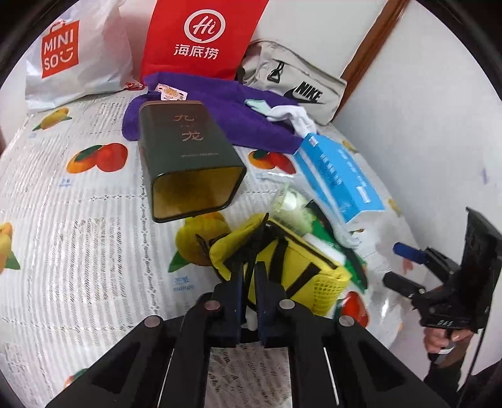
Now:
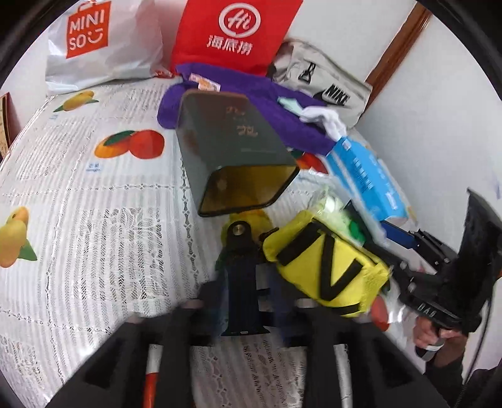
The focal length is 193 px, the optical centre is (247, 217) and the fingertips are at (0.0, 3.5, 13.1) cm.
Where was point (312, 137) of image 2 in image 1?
[277, 136]
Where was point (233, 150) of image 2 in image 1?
[176, 156]
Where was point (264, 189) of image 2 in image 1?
[217, 192]
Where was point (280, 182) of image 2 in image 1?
[229, 184]
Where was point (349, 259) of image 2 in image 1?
[304, 263]
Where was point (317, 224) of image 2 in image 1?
[271, 226]
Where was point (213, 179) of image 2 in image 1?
[157, 186]
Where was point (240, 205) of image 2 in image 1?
[193, 209]
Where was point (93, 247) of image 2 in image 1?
[64, 254]
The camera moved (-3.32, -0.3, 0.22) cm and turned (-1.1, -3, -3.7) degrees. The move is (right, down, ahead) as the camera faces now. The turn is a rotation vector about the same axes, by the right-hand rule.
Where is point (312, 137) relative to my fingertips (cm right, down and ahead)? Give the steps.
In image 1: (277, 136)
Lens distortion: too large to triangulate
Depth ≈ 27.0 cm
Right of the camera ≈ 10.0 cm
Down from the camera ≈ -12.4 cm
From the fingertips = (right, down, depth) - fingertips = (10.0, -12.4, 27.0) - (0.0, 3.5, 13.1) = (10.0, -15.9, 13.9) cm
Would closing now pinch that exact spot? no
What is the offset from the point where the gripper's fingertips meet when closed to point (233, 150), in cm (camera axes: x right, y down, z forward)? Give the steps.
In image 1: (176, 156)
Lens distortion: too large to triangulate
Depth ≈ 12.8 cm
Right of the camera ≈ -1.0 cm
Down from the camera ≈ -4.7 cm
From the fingertips = (right, down, depth) - fingertips = (-1.0, -4.7, 12.8) - (0.0, 3.5, 13.1) = (-1.0, -8.2, -0.3) cm
Would closing now pinch that exact spot? no
